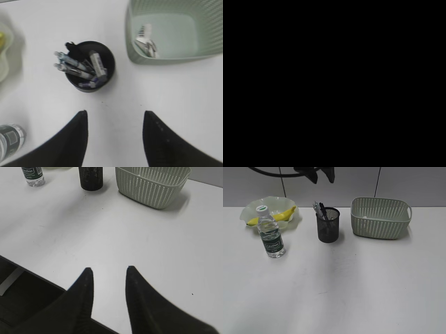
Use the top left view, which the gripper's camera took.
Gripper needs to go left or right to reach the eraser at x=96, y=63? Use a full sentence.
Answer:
Relative to my fingers, the eraser at x=96, y=63 is on my left.
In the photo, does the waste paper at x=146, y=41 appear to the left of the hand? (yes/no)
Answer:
No.
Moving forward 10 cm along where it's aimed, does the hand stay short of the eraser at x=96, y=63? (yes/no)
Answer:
Yes.
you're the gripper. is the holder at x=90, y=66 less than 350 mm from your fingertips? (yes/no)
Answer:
Yes.
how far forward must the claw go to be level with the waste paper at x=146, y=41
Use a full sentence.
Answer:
Counting only the direction the gripper points, the waste paper at x=146, y=41 is ahead of the jaw tips by 12.1 in.
